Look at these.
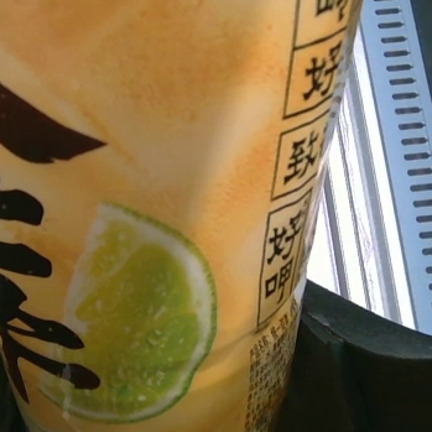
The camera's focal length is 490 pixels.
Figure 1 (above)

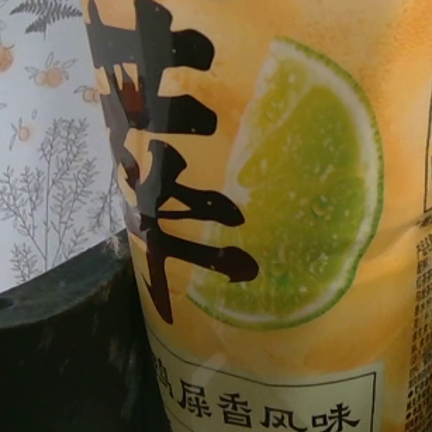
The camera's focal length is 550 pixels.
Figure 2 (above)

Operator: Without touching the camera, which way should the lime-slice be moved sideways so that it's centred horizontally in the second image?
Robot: left
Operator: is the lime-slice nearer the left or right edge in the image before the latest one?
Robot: left
